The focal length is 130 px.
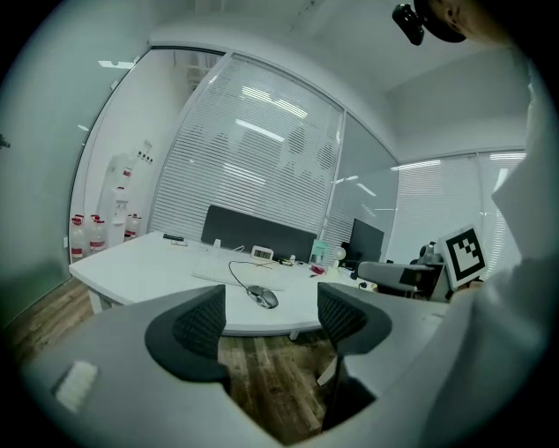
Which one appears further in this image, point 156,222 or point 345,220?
point 345,220

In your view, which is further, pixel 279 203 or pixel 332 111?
pixel 332 111

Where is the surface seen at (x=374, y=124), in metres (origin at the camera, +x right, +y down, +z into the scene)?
(1.301, -1.352, 1.334)

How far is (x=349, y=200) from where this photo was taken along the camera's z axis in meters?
1.201

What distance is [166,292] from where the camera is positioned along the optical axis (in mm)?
269

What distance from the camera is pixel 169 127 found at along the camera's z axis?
2.027 feet

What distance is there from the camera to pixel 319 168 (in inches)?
42.05

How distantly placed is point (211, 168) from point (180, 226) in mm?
416

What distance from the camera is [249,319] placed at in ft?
0.976

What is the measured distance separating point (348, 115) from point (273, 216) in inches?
56.99

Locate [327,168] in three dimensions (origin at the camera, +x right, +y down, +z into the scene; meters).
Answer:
(0.430, -0.493, 1.101)

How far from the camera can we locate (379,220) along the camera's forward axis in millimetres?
1444

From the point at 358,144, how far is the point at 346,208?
30.50 inches

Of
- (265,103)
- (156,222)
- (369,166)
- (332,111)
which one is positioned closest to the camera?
(156,222)

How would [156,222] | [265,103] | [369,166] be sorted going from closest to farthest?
[156,222]
[265,103]
[369,166]

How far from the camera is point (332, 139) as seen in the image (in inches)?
43.64

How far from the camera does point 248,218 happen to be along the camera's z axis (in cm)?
82.1

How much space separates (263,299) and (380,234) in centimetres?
144.9

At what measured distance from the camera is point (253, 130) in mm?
832

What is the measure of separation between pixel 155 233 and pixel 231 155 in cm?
68.2

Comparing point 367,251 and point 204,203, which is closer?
point 204,203

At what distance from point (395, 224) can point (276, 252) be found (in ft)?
6.042

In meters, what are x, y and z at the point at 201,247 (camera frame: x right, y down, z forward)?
(-0.446, 0.135, 0.693)
